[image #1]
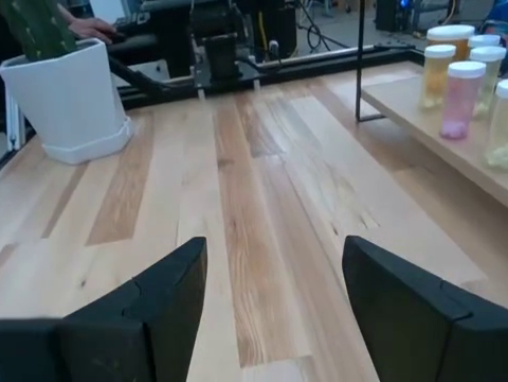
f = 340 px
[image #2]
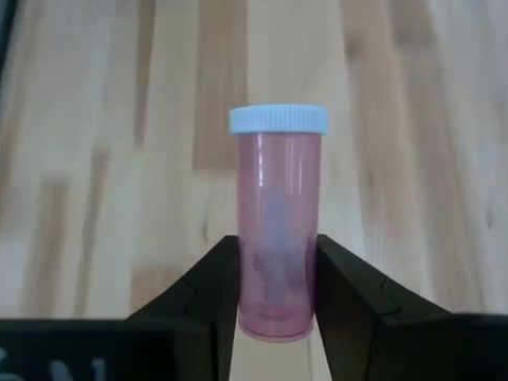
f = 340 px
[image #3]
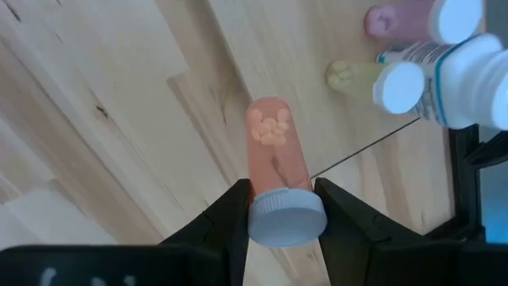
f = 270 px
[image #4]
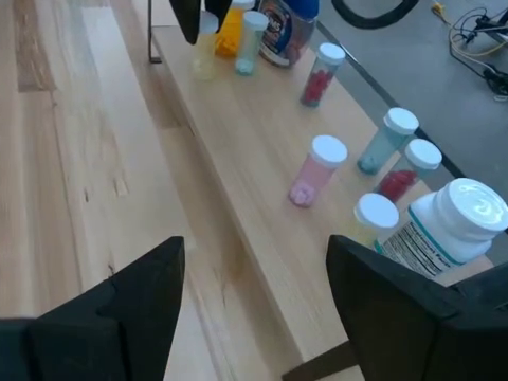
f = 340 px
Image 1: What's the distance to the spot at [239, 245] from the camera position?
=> 29 centimetres
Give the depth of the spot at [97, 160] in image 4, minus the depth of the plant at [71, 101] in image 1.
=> -11 centimetres
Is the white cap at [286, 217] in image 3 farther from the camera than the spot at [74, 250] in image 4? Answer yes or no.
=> no
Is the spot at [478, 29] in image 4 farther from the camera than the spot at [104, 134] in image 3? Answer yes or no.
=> yes
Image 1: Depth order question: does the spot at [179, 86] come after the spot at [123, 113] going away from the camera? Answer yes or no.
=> yes
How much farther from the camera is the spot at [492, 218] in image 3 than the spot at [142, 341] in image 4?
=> 31 centimetres
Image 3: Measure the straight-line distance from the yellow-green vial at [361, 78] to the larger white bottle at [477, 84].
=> 6 centimetres
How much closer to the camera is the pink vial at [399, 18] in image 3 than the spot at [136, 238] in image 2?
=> 10 centimetres
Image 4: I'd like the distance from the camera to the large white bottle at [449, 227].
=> 22 centimetres
